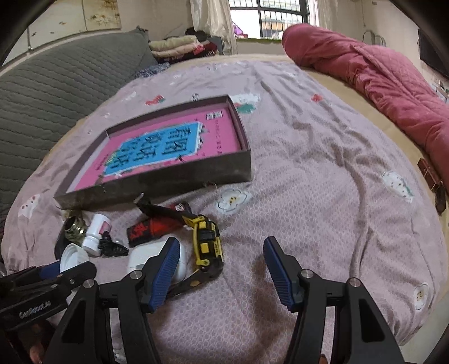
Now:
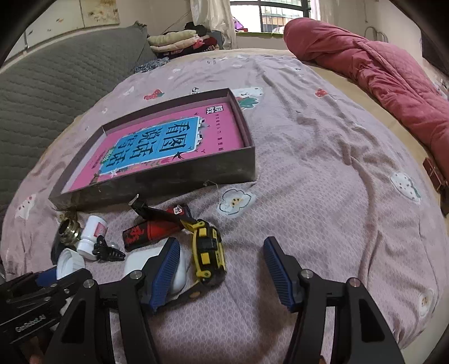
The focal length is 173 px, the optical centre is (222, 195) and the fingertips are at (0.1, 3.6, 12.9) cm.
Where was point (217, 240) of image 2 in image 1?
[215, 233]
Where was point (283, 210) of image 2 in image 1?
[276, 208]
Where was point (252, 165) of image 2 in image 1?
[249, 166]
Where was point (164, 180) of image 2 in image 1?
[166, 180]
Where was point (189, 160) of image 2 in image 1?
[189, 162]
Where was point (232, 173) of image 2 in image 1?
[229, 174]
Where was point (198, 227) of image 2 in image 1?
[198, 221]
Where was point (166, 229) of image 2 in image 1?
[168, 226]
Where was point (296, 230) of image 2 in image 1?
[289, 225]
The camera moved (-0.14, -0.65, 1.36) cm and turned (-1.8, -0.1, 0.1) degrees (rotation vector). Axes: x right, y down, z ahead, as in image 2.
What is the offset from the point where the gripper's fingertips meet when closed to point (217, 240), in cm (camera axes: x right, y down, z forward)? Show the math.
Same point in image 1: (215, 233)
Lens distortion: small
Without the rotation = (215, 233) rotated by (1.8, 0.1, -0.1) degrees = (215, 227)
Disparity in y = 227 - 240 = -13 px
Pixels from centre = 227 - 195 = 32 px
Depth = (focal length · move down - pixels from centre · move ahead) / disparity = (173 · (-0.65) - 32 · 1.36) / (-13) = (-112.45 - 43.52) / (-13) = -155.97 / (-13) = 12.0 cm
Right of the camera = (x - centre x) · depth / focal length = (217 - 222) · 12.0 / 173 = -0.3 cm
Down from the camera = (y - centre y) · depth / focal length = (240 - 195) · 12.0 / 173 = 3.1 cm
From the fingertips = (right, down, depth) - fingertips = (-0.3, 3.1, 12.0) - (0.1, 3.6, 12.9) = (-0.4, -0.5, -0.9) cm
Would the fingertips close on that exact spot? yes
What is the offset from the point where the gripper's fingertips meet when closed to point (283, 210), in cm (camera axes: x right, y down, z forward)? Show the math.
Same point in image 1: (276, 208)
Lens distortion: small
Without the rotation = (276, 208) rotated by (1.8, 0.1, -0.1) degrees = (276, 202)
Disparity in y = 202 - 210 = -8 px, too small to triangulate
Depth by eye ≈ 13.9 cm
Right of the camera ≈ 5.1 cm
Down from the camera ≈ 1.3 cm
From the fingertips = (right, down, depth) - fingertips = (5.1, 1.3, 13.9) - (0.1, 3.6, 12.9) = (5.0, -2.3, 1.0) cm
Would the fingertips close on that exact spot? no
